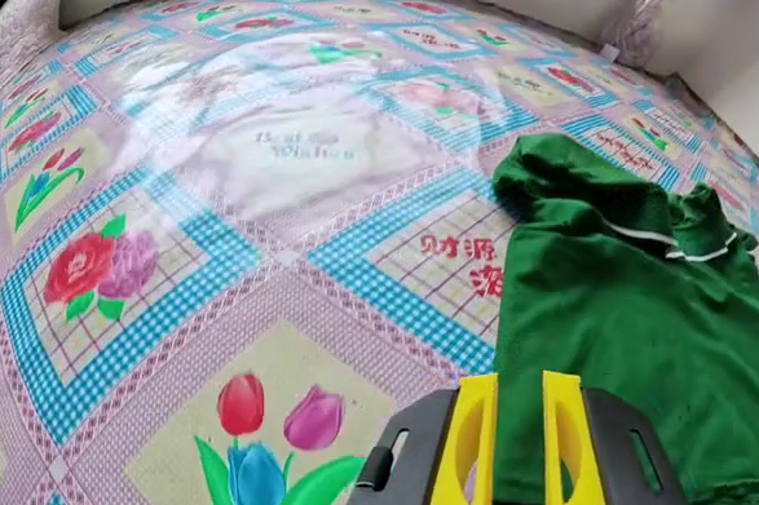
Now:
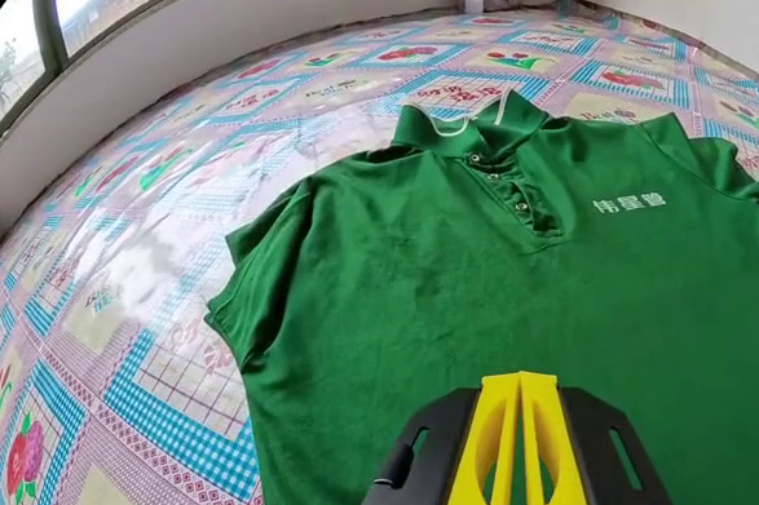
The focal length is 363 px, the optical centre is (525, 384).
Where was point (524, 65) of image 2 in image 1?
[658, 144]
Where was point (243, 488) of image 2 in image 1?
hidden
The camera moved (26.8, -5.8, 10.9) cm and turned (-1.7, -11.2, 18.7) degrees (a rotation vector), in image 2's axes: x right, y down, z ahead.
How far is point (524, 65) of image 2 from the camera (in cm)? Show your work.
Match in image 1: (658, 144)
Lens distortion: too large to triangulate
Estimated depth ~ 61.5 cm
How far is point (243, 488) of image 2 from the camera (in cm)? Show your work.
Match in image 1: hidden, so can't triangulate
Estimated depth ~ 21.6 cm
